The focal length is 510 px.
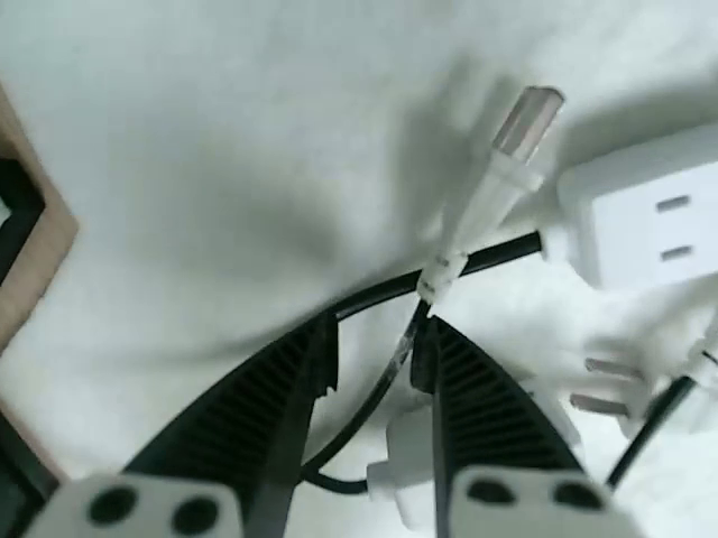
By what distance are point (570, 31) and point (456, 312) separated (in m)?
0.08

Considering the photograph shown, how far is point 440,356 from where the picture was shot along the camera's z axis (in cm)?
11.0

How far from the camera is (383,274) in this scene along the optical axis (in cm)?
14.1

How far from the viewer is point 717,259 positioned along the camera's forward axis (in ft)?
0.39

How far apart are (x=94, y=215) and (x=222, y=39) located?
0.186 ft

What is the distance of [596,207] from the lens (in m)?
0.12

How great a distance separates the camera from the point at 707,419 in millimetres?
142

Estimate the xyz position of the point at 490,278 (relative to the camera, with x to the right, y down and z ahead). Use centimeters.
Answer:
(3.8, 0.5, 14.1)

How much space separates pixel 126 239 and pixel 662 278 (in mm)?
136

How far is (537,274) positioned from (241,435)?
0.09 metres

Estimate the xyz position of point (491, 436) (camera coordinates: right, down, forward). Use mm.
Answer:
(24, 30, 89)

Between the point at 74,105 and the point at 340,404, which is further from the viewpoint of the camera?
the point at 340,404

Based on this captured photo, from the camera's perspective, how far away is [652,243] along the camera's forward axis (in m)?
0.12

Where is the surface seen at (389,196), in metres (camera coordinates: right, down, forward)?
(0.010, -0.017, 0.133)

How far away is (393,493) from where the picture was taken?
5.36 inches

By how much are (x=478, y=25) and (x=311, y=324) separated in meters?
0.08

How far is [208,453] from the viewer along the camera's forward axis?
0.281 feet

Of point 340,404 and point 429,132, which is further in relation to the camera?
point 340,404

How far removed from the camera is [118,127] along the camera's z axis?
127mm

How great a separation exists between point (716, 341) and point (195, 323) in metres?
0.14

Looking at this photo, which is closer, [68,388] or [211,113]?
[211,113]
